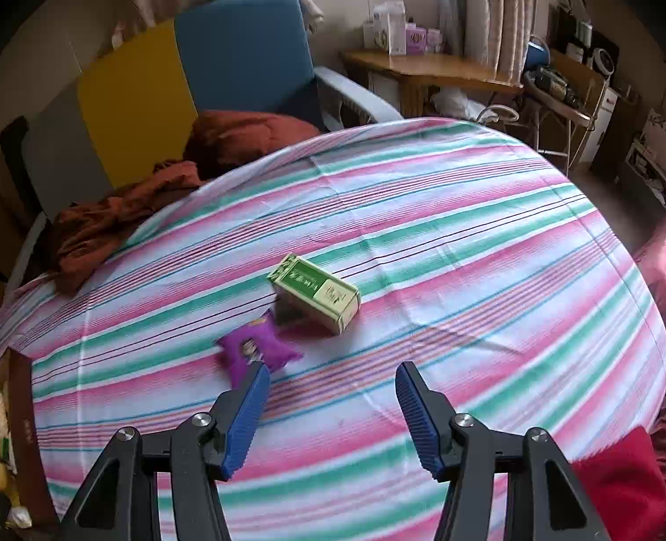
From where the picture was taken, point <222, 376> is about 19.7cm away.
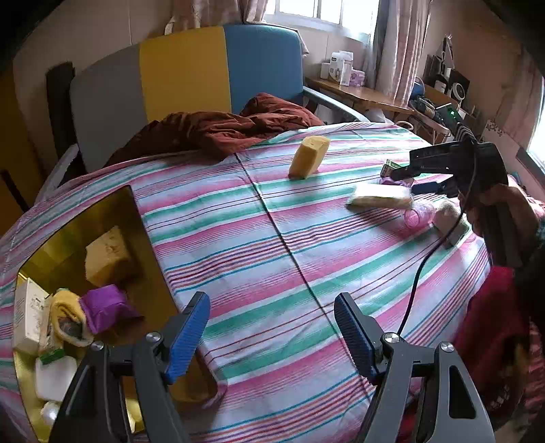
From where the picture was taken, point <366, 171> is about 37.5cm away.
